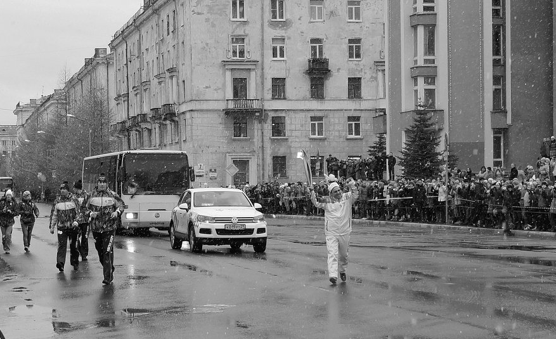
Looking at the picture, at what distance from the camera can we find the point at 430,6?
52627 mm

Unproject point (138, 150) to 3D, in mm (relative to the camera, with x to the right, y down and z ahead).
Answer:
(-5017, -671, 34924)

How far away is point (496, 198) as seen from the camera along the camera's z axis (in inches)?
1235

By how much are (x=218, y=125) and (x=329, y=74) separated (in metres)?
9.16

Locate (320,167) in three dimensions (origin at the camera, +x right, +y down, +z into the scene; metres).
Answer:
(2.95, -0.11, 67.18)

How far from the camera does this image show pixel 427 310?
1176 cm

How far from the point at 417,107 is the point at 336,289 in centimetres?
3624

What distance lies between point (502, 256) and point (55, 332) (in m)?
12.0

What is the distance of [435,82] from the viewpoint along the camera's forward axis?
52.6 meters

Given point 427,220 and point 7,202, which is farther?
point 427,220

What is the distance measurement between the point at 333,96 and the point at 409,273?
184 feet

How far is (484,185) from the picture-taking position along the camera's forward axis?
33.0 metres

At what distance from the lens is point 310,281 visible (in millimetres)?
15576

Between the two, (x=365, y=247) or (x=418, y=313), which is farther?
(x=365, y=247)

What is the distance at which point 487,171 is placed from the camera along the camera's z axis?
36487mm

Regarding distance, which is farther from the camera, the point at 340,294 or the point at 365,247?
the point at 365,247

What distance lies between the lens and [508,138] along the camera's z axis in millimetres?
53449

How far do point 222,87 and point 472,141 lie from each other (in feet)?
79.3

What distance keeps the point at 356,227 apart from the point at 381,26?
38412mm

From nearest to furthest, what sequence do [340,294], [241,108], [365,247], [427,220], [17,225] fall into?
1. [340,294]
2. [365,247]
3. [427,220]
4. [17,225]
5. [241,108]

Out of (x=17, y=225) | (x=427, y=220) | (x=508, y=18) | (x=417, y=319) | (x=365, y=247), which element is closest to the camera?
(x=417, y=319)

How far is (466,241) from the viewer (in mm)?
26206

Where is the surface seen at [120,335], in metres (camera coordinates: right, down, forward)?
(-1.69, 1.77, 10.33)
